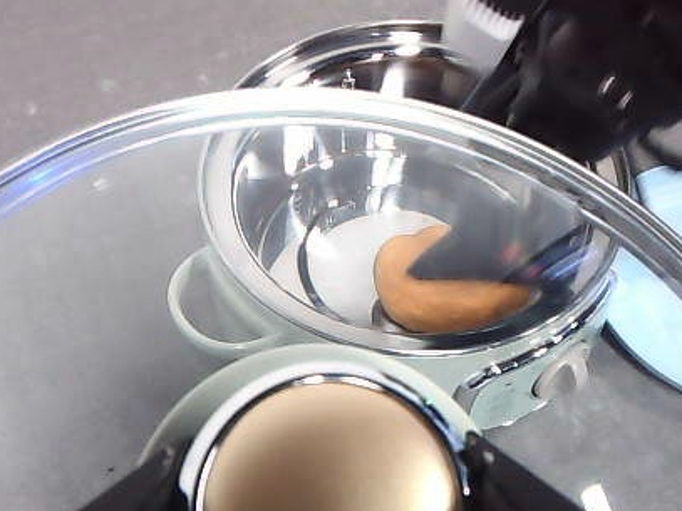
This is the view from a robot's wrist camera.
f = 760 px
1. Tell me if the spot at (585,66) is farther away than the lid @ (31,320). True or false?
False
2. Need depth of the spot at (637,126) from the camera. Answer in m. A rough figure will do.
Looks like 0.30 m.
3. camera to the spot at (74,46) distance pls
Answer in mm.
Around 693 mm.
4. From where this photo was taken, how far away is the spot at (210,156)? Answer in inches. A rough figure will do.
About 17 in.
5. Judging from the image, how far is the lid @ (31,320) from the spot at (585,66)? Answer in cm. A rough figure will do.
41 cm or so.
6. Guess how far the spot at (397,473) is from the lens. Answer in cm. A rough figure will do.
About 10 cm.
